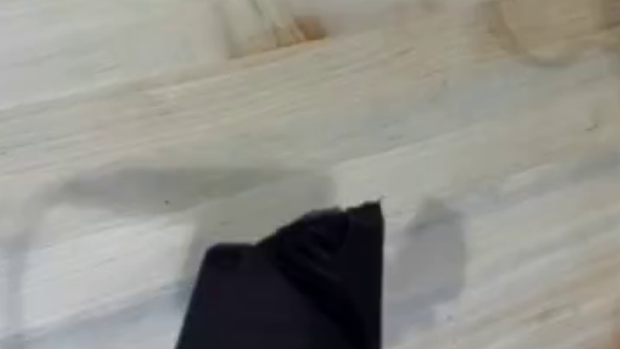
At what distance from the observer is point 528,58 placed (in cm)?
49.2

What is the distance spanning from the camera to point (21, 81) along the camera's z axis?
0.43 metres

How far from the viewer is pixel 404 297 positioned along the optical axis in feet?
1.52

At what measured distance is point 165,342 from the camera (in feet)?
1.43

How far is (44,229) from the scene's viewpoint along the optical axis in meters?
0.43

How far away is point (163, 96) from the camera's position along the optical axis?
445 mm

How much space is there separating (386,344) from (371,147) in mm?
144

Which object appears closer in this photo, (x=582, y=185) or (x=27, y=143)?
(x=27, y=143)

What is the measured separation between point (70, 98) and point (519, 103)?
1.066ft

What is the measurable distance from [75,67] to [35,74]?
0.02 m

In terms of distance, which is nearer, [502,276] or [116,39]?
[116,39]

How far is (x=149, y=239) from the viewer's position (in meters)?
0.44

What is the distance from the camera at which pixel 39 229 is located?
16.85 inches

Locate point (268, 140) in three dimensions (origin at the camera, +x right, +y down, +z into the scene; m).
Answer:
(-0.029, -0.024, 0.455)

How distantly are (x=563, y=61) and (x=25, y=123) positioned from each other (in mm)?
396

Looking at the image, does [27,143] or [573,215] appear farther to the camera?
[573,215]

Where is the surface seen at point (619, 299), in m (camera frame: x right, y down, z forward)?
(0.251, 0.102, 0.493)

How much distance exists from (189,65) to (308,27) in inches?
3.48

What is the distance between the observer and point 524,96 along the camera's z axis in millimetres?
489

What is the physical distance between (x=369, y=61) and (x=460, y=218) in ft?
0.45

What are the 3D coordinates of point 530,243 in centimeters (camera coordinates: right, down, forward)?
(17.3, 5.4, 48.3)
